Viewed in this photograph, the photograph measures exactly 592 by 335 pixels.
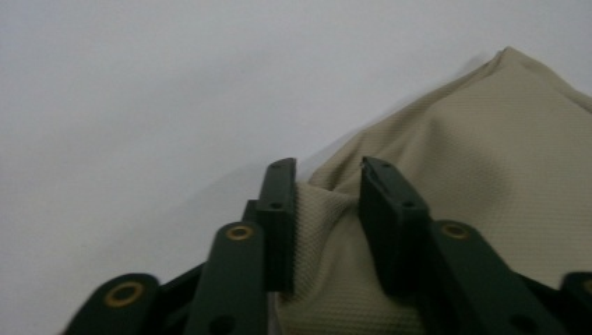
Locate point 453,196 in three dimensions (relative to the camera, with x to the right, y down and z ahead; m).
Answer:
(0.050, 0.009, 0.096)

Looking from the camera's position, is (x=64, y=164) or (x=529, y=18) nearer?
(x=64, y=164)

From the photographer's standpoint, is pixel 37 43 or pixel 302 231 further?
pixel 37 43

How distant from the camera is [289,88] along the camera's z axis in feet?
0.449

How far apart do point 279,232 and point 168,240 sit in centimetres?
5.1

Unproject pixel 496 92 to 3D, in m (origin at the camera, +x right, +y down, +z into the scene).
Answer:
(0.083, -0.031, 0.125)

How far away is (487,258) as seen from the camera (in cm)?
6.1

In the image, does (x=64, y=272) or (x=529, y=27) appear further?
(x=529, y=27)

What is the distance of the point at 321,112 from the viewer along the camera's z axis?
13.3 centimetres

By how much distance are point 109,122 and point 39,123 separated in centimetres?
2.6

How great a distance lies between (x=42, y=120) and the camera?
11.9 centimetres

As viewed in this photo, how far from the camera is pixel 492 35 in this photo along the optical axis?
6.50 inches

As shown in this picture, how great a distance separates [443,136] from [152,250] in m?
0.108

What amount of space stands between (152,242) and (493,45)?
0.189m

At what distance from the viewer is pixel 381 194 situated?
80 mm

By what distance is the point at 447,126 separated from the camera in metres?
0.107

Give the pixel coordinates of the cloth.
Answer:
(453, 140)

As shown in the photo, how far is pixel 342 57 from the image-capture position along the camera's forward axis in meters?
0.148
